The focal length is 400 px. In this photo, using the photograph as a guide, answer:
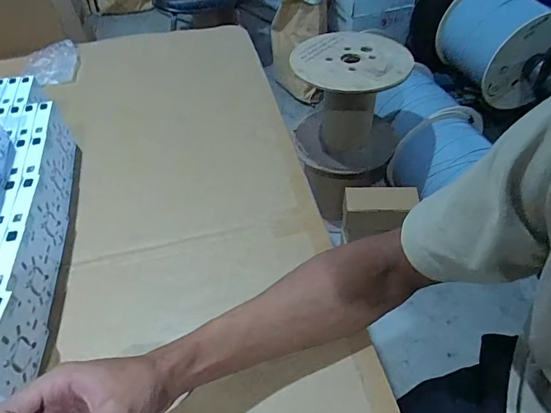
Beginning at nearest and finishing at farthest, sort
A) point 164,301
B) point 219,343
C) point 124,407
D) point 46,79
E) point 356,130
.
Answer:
point 124,407 < point 219,343 < point 164,301 < point 46,79 < point 356,130

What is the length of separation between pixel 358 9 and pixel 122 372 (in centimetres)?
183.2

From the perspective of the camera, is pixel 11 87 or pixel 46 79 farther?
pixel 46 79

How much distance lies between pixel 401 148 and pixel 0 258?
3.807 feet

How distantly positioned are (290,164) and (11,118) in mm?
415

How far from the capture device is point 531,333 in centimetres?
42.4

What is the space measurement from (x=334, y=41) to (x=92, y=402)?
115.9cm

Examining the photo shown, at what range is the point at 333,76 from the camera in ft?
3.480

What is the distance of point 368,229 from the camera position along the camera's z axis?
118.4 cm

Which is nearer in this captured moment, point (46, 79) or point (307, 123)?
point (46, 79)

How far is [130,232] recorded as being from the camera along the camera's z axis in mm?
545

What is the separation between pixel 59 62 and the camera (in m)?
0.825

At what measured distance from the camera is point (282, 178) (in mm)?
579

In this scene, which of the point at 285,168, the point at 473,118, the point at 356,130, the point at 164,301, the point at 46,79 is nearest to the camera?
the point at 164,301

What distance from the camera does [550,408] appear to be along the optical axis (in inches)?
15.39

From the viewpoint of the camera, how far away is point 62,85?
0.811m

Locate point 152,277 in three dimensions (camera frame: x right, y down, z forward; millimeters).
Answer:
(-152, 87, 495)

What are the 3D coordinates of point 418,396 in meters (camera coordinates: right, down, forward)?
(0.178, 0.236, 0.502)

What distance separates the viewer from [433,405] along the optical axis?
480mm

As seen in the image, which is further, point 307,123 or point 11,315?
point 307,123

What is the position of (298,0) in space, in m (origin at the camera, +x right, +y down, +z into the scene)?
(0.100, -0.884, 1.733)

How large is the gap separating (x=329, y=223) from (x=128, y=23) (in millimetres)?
1829

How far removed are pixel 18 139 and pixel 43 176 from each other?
0.082 m
